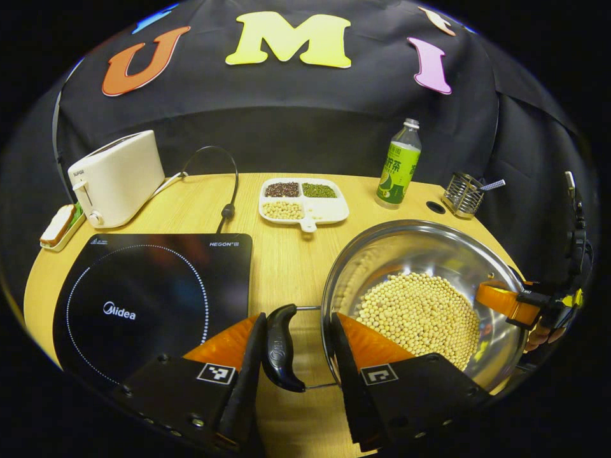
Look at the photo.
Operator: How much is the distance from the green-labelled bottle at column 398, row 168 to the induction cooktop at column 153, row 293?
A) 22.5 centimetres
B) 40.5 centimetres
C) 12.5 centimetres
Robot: B
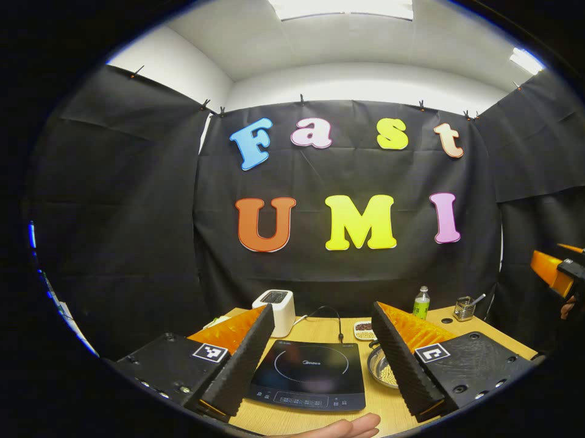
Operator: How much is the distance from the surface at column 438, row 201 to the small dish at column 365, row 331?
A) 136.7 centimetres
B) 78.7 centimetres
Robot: B
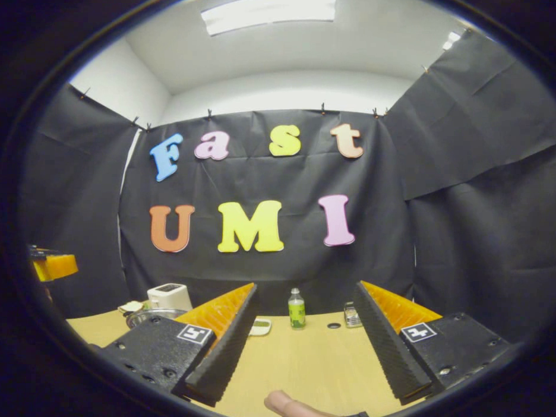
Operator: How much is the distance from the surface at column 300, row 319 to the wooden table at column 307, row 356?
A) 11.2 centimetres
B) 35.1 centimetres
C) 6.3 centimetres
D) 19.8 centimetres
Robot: D
